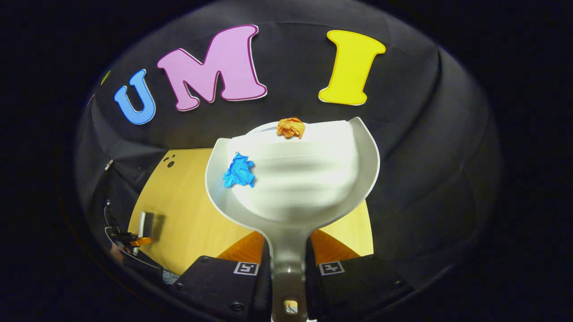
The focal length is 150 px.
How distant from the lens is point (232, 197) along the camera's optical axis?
0.483 ft

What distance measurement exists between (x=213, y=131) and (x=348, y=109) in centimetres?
45.8

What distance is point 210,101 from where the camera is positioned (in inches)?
13.27

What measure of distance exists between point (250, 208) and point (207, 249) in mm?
315

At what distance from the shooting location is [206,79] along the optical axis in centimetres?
27.0

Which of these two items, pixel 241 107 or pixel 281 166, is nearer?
pixel 281 166

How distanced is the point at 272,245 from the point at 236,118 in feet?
1.39

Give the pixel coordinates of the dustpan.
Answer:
(295,179)

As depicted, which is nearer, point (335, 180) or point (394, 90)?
point (335, 180)

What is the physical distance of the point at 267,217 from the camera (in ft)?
0.44

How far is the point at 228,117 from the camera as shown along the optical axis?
408 millimetres

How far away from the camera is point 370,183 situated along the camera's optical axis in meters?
0.11

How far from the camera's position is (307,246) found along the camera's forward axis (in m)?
0.09

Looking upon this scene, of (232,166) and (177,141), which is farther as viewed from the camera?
(177,141)

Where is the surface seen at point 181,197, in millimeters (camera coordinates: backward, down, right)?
(-398, 132, -380)

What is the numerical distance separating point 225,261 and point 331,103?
40.8 cm

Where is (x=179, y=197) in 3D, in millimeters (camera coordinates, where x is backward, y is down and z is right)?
(-397, 133, -389)

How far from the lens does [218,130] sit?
0.46 metres
